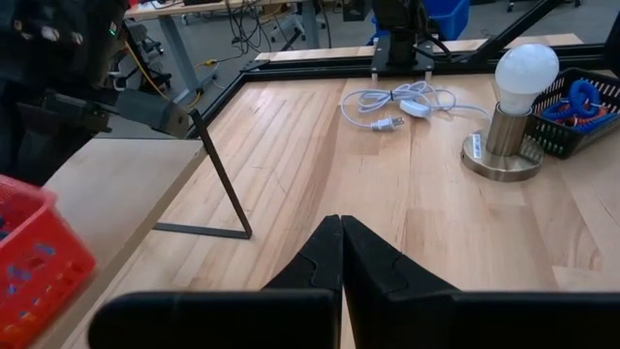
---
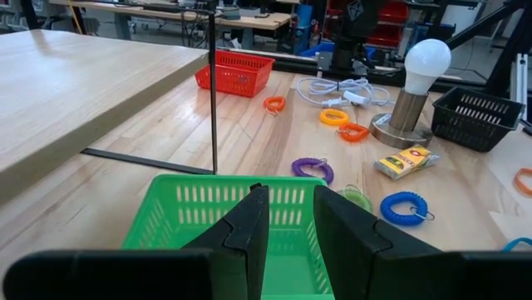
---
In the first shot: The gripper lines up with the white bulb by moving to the right.
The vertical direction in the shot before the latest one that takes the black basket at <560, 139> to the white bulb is up.
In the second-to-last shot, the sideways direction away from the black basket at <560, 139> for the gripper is left.
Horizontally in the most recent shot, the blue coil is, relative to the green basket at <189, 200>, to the right.
